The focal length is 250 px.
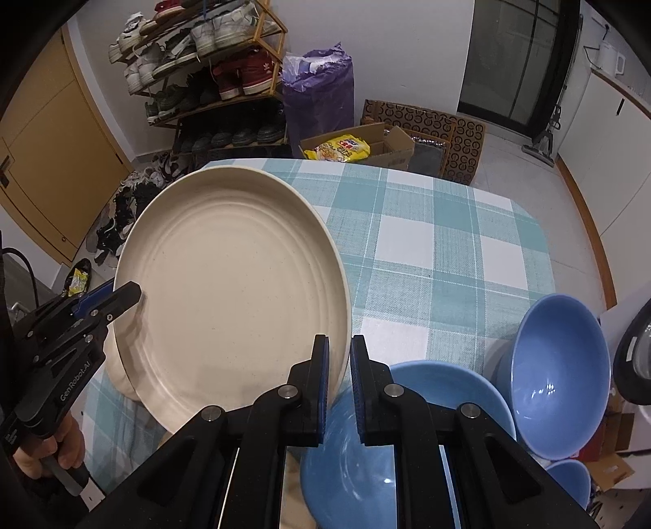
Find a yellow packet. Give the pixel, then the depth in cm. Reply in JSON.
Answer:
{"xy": [341, 148], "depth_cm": 66.9}

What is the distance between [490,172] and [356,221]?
1156 mm

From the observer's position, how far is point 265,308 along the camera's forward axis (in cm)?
15.4

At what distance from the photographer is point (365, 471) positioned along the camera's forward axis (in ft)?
0.62

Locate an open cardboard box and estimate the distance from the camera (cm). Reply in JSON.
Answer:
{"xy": [378, 147], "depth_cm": 79.0}

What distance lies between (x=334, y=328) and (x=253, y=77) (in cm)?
86.0

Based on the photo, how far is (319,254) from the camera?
0.15 metres

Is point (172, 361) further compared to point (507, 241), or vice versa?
point (507, 241)

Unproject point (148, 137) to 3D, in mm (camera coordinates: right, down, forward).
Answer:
(-1325, -1012, 1157)

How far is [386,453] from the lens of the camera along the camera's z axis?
0.20 metres

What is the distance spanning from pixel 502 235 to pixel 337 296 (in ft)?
1.05

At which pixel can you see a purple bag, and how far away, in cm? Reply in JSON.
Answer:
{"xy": [317, 89], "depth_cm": 54.1}

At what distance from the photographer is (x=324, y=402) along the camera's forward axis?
8.3cm

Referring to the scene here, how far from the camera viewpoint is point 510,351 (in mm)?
173

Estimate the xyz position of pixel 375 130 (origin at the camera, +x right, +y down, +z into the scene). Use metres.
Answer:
(0.133, -0.521, 0.740)

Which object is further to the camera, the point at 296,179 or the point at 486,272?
the point at 296,179

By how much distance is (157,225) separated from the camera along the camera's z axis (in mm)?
159

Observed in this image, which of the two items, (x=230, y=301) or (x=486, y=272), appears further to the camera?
(x=486, y=272)

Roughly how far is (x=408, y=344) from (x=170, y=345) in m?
0.23

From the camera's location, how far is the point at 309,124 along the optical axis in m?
0.66
